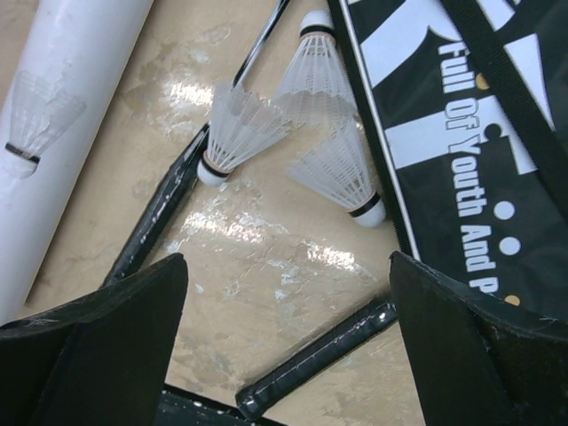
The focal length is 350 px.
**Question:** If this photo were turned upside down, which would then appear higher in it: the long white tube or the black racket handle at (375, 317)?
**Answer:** The black racket handle

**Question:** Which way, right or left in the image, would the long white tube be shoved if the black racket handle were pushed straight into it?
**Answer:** Left

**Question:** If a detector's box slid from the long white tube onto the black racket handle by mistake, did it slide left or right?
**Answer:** Right

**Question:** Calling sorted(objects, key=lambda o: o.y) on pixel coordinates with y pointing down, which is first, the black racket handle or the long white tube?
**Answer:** The long white tube

